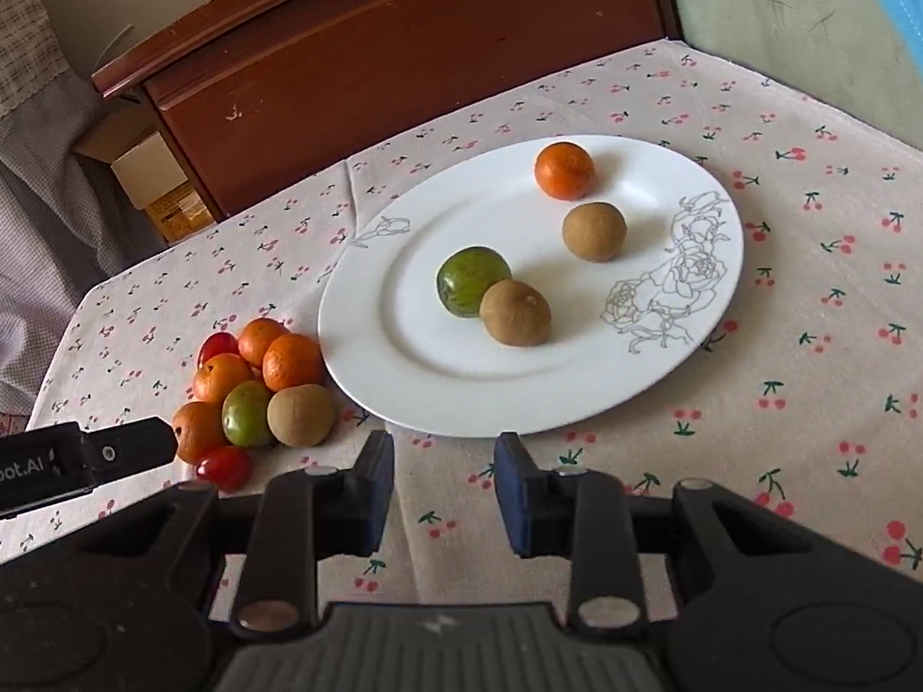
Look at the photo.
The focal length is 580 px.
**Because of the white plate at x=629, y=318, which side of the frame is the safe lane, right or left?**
left

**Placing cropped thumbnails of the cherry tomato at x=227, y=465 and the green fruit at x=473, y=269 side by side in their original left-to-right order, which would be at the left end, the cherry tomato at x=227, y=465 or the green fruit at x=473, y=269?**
the cherry tomato

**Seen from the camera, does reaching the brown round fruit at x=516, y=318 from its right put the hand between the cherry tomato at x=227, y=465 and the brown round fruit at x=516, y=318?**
no

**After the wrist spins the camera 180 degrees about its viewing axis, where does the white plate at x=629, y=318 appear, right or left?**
left

